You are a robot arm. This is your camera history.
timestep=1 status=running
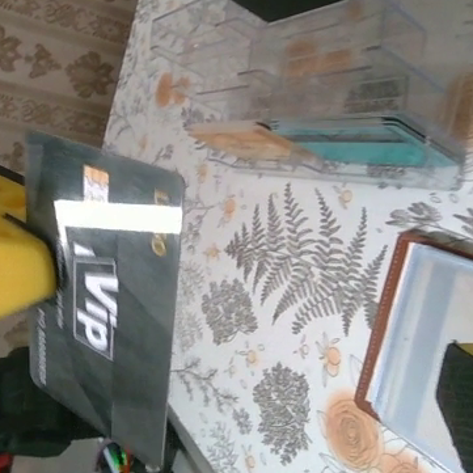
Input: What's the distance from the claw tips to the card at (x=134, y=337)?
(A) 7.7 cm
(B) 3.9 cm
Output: B
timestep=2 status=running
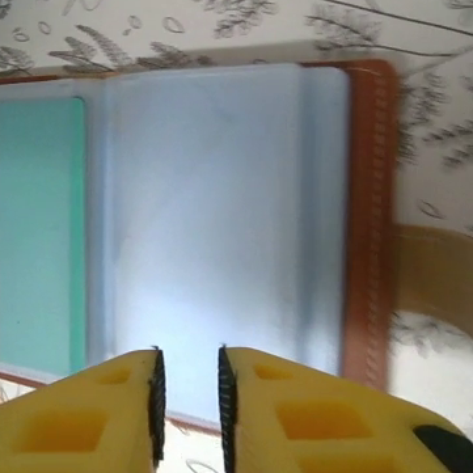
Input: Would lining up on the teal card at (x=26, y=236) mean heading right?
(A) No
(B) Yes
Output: A
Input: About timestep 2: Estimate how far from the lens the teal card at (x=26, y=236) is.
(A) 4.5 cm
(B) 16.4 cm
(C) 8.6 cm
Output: B
